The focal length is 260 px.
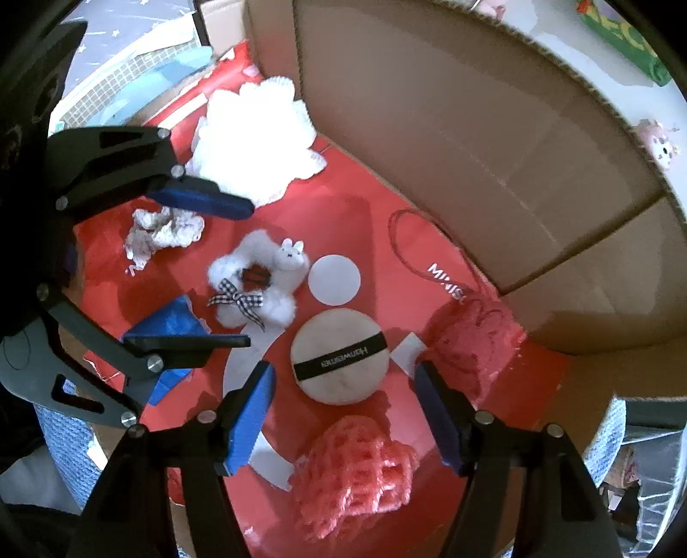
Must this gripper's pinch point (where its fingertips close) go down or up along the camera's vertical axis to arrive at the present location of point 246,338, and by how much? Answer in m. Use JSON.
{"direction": "up", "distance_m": 0.018}

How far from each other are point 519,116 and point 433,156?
0.196 ft

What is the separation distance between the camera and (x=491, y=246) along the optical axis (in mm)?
135

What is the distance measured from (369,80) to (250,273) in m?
0.131

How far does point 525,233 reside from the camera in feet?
0.352

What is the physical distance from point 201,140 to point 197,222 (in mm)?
54

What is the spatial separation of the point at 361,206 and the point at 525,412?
174 mm

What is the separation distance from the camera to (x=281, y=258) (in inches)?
5.52

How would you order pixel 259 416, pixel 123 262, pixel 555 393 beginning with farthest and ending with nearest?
1. pixel 123 262
2. pixel 555 393
3. pixel 259 416

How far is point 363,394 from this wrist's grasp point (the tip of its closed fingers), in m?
0.018

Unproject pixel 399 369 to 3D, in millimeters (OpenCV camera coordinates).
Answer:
(33, 42, 149)

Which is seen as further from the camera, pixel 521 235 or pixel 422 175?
pixel 422 175

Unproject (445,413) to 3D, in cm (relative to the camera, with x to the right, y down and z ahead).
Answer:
(3.5, 4.0, 8.0)

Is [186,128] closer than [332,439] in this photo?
No

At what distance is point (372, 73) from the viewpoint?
0.337 feet

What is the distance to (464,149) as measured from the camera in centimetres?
10.3

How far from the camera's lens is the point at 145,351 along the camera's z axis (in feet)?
0.267

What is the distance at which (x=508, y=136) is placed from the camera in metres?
0.079

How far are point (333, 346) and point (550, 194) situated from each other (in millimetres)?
132

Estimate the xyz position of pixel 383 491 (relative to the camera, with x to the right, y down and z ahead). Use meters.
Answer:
(0.015, 0.073, 0.079)

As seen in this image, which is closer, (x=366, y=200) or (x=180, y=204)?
(x=180, y=204)

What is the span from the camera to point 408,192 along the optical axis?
165mm

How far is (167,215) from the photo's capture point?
150 millimetres

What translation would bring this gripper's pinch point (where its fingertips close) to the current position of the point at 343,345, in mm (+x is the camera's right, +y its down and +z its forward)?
(-2, -11, 11)

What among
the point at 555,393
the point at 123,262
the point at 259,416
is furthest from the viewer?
the point at 123,262

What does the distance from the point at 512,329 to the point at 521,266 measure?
0.050 metres

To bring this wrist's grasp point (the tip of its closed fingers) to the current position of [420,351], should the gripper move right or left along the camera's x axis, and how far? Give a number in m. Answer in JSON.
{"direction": "right", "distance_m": 0.045}
